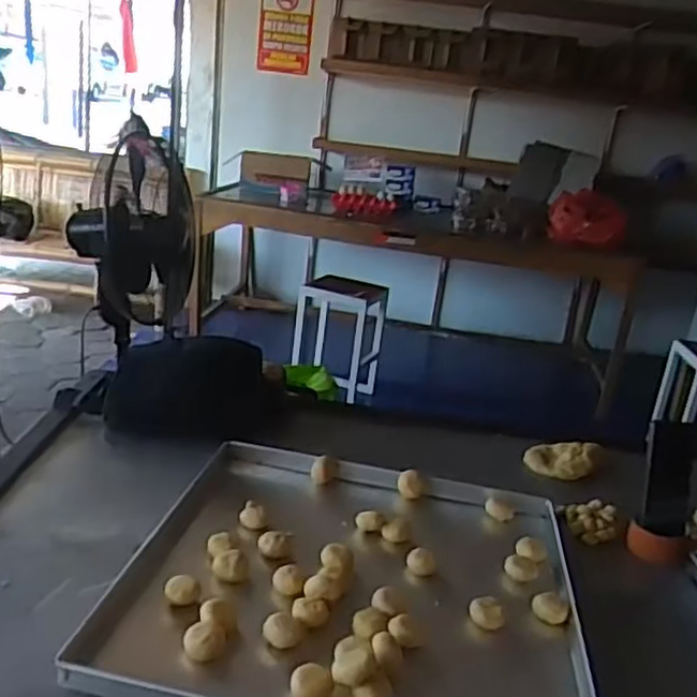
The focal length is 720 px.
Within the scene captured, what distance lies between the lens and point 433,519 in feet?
3.570

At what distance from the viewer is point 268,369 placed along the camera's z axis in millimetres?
1302

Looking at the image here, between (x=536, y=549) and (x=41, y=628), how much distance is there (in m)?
0.607

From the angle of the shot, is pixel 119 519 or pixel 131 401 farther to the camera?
pixel 131 401

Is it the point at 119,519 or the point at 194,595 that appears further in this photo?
the point at 119,519

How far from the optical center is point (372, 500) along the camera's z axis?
3.588ft

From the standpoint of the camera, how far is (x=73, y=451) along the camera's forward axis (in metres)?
1.096

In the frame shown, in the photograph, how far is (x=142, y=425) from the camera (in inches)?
46.52

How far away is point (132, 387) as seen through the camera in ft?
3.876

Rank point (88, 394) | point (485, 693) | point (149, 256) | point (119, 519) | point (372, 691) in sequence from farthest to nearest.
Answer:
point (149, 256) → point (88, 394) → point (119, 519) → point (485, 693) → point (372, 691)

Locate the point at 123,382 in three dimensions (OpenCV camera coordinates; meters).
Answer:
(-0.369, 0.056, 1.184)

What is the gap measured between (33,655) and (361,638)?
1.074 feet

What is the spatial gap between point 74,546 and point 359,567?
35.7cm

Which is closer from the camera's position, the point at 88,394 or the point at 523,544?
the point at 523,544

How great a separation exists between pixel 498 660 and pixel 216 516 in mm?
422

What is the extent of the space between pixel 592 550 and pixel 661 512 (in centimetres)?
11.2

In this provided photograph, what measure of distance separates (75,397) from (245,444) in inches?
12.33

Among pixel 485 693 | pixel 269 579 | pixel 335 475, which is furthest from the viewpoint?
pixel 335 475

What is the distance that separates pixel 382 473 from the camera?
1.088 meters

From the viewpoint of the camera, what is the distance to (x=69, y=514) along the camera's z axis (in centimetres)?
95.3

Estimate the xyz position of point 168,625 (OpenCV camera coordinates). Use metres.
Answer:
(-0.190, 0.294, 0.763)

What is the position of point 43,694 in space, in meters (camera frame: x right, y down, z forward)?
(-0.281, 0.319, 0.664)

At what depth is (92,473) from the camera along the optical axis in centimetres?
105.5
